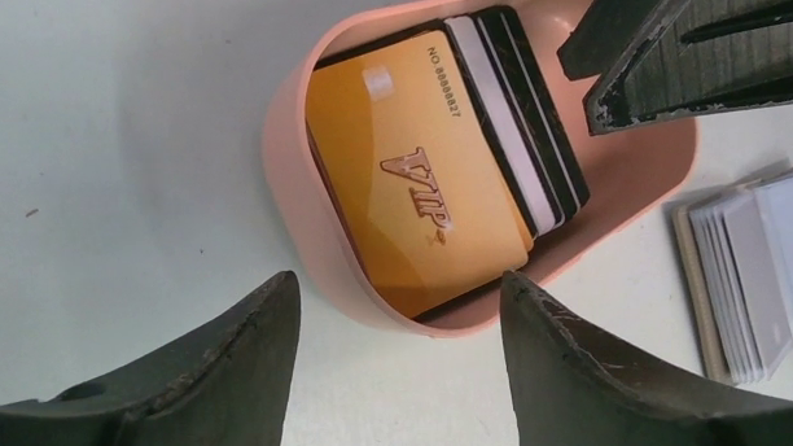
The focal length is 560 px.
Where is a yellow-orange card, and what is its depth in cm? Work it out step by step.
Location: (426, 205)
Edge pixels: (363, 54), (463, 292)
Span in the image = sqrt((463 - 363)^2 + (292 - 54)^2) = 258 px
Real span ≈ 8.4 cm
Distance from the camera = focal length * real span / span in the image = 560 * 8.4 / 258 = 18.2 cm
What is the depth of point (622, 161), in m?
0.267
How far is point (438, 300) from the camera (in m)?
0.182
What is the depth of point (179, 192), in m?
0.170
